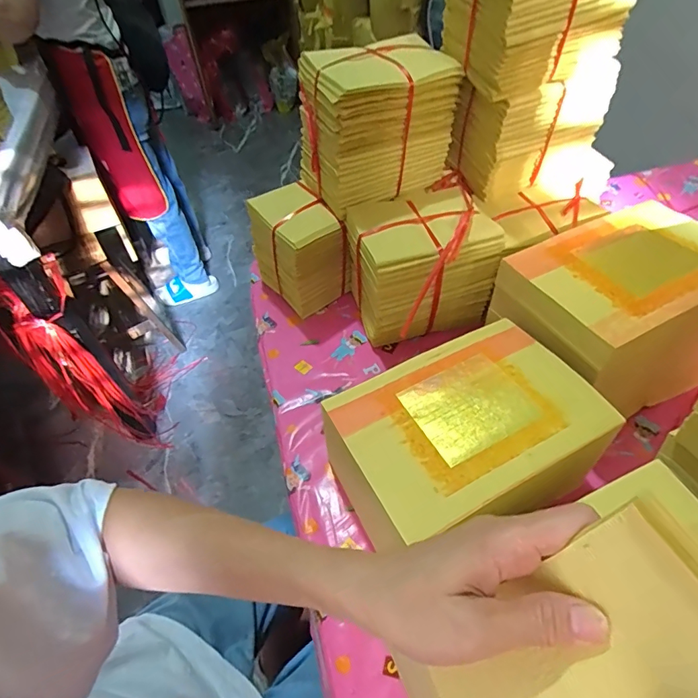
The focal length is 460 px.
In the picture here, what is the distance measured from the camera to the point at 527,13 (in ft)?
1.47

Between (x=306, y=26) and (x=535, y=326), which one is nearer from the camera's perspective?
(x=535, y=326)

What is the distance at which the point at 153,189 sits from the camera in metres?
1.60

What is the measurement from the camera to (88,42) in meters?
1.23

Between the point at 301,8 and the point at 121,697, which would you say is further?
the point at 301,8

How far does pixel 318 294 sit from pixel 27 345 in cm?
86.6

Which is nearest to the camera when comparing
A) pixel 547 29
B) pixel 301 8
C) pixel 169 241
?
pixel 547 29

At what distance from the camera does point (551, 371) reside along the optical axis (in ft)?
1.51

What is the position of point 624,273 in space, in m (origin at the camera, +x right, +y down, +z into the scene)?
(0.293, -0.080, 0.488)

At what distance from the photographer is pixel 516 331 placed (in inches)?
19.67

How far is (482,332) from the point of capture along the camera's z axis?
1.644ft

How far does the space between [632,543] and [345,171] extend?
48.4cm

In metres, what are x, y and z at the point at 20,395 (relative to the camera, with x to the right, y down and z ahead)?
(-1.075, 0.153, 1.501)

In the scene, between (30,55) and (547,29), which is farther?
(30,55)

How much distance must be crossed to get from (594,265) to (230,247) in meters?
1.73

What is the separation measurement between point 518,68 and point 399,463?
1.412ft

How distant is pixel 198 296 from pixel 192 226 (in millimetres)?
311

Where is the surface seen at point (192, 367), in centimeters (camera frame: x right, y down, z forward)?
(-54.3, 6.4, 159.1)

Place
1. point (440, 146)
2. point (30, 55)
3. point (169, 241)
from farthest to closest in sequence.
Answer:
point (169, 241) > point (30, 55) > point (440, 146)

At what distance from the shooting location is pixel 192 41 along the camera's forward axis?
7.199 ft

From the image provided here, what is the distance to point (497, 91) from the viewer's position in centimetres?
50.0

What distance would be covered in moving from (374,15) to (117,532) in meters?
1.52

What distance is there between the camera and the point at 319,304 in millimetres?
678
